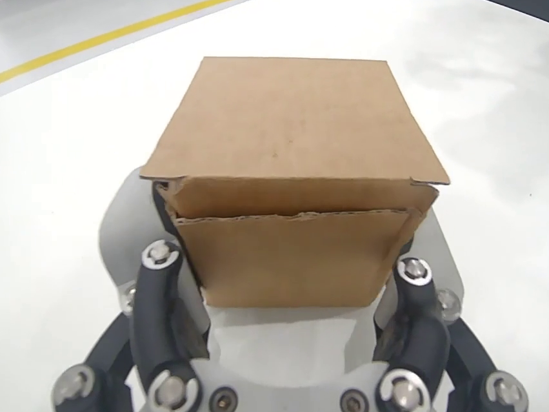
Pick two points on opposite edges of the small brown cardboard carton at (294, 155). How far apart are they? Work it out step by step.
True size: about 11.3 cm
Endpoints: (294, 58), (294, 307)
Size in pixels = 307 - 58 = 249 px
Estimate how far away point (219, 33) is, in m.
0.321
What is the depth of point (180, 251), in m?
0.089
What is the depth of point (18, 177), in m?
0.194
